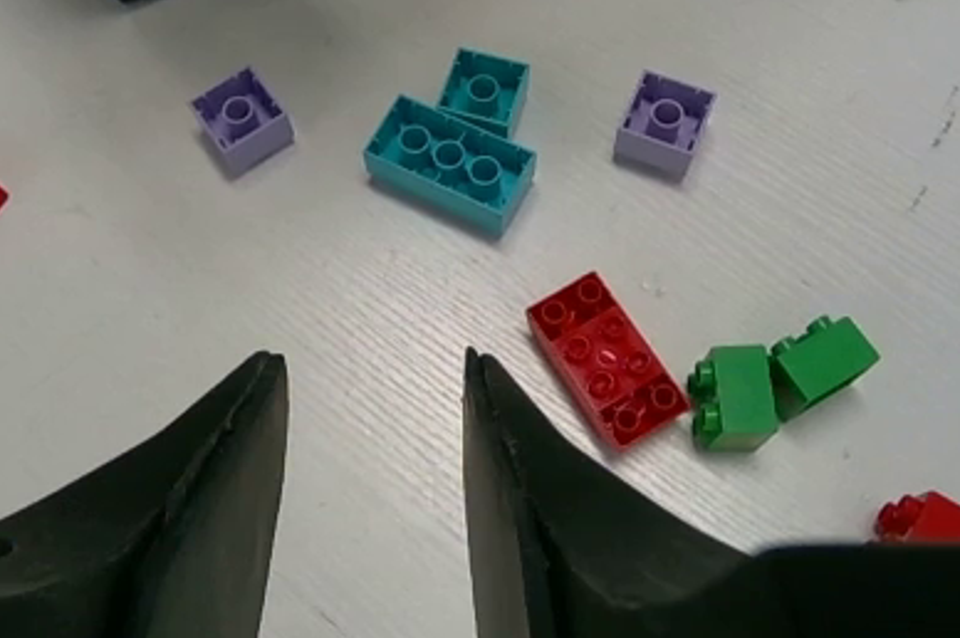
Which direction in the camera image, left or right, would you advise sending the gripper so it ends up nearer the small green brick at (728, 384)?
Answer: Right.
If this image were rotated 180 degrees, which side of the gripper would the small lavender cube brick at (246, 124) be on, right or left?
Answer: Right.
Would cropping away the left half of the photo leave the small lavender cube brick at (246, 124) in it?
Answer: No.
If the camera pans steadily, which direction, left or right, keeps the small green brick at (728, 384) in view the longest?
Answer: Right.
